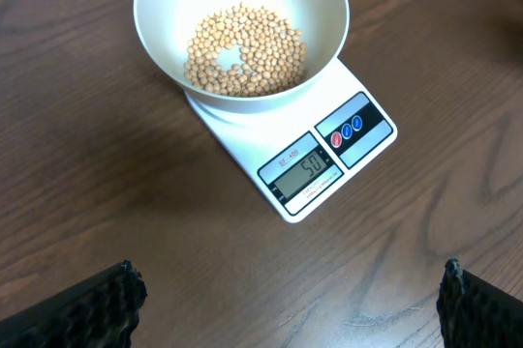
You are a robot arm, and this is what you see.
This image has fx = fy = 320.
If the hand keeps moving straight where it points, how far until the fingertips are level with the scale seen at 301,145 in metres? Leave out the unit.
0.215
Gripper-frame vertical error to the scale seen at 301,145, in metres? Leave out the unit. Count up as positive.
-0.037
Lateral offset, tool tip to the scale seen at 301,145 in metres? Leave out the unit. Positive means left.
-0.008
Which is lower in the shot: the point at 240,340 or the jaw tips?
the point at 240,340
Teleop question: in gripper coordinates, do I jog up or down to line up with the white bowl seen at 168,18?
up
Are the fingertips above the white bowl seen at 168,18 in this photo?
no
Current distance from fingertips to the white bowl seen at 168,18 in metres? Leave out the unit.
0.265
